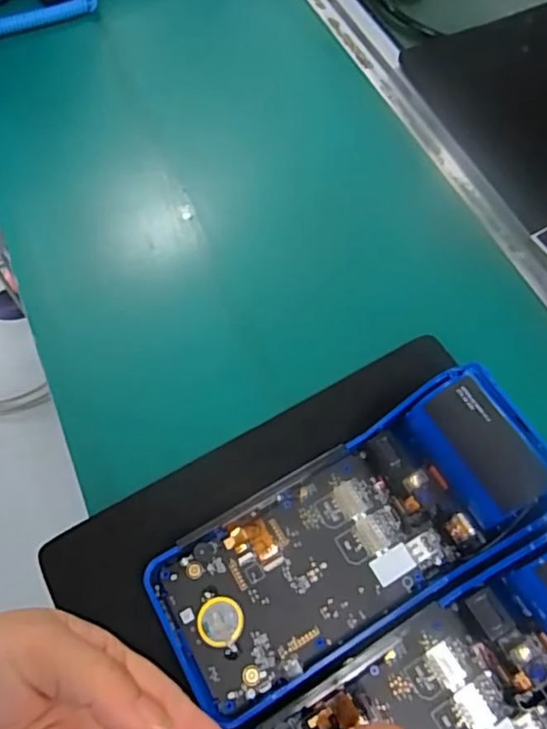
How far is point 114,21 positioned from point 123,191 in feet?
0.482

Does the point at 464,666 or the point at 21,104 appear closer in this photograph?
the point at 464,666

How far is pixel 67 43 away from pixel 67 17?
0.76 inches

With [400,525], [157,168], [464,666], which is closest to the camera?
[464,666]

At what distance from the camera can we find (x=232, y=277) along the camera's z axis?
0.601 metres

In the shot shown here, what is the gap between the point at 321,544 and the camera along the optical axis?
0.287m

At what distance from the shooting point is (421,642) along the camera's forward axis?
26.9 cm

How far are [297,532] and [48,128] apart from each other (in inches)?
17.34

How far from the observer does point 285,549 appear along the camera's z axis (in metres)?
0.285

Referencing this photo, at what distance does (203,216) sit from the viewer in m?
0.595

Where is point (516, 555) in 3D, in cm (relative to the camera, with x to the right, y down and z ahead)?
(10.5, 8.3, 25.7)

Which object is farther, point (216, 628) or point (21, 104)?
point (21, 104)

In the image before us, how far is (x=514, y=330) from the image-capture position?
39.9 cm

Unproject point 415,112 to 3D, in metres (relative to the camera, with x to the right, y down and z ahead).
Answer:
(0.110, -0.194, 0.450)

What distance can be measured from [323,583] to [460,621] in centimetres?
6.4

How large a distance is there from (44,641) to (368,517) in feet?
0.504

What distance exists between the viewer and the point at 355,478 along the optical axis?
30.0 cm

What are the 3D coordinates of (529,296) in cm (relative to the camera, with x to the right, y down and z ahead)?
(16.7, -4.5, 38.4)

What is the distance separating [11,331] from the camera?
1213 mm

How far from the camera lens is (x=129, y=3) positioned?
50.2cm

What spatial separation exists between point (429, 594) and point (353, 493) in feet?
0.187

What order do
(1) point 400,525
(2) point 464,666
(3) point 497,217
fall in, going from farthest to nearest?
(3) point 497,217 → (1) point 400,525 → (2) point 464,666
